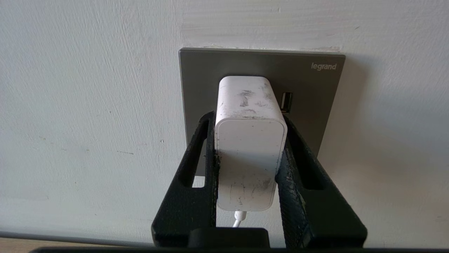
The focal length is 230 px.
Query: Tell me how wide the adapter is. Roughly is fine.
Result: Roughly 3 cm.
Query: How far away does the wall socket sit from the point where this was shot? Roughly is fine.
Result: Roughly 13 cm.
Query: What is the depth value of the adapter? Roughly is fine.
Result: Roughly 10 cm.
Query: Give the true size of the adapter along its longest axis. Roughly is fine.
Result: Roughly 7 cm.
